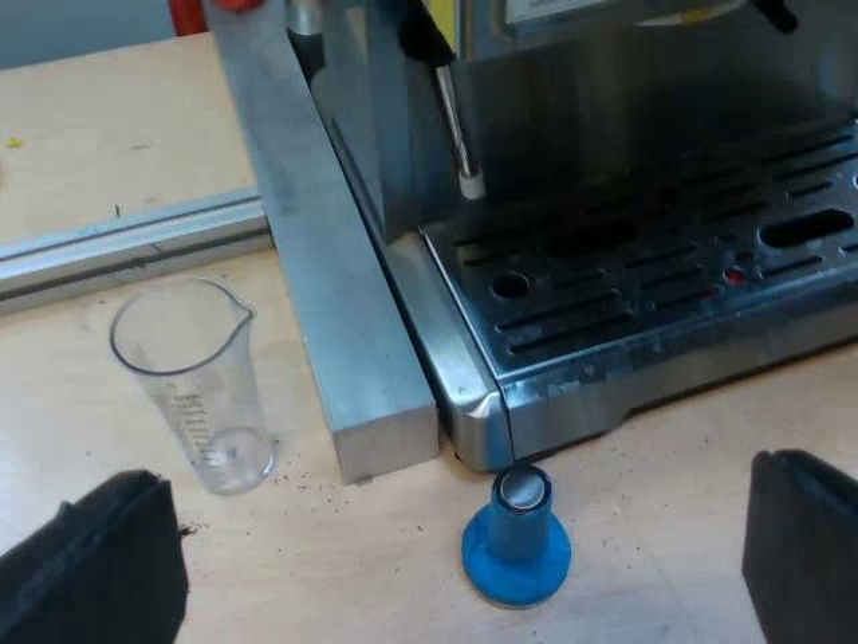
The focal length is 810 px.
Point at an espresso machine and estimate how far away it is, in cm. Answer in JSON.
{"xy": [644, 302], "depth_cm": 40.4}
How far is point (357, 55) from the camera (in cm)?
38.8
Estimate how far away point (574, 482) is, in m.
0.405
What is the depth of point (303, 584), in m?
0.375
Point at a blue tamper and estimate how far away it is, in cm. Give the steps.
Location: (515, 548)
Edges: (461, 555), (561, 522)
Apparent span = √((561 − 461)² + (555 − 522)²) = 105 px
Physical span ≈ 4.8 cm
Distance from the camera = focal length × physical span / apparent span = 810 × 4.8 / 105 = 37.0 cm
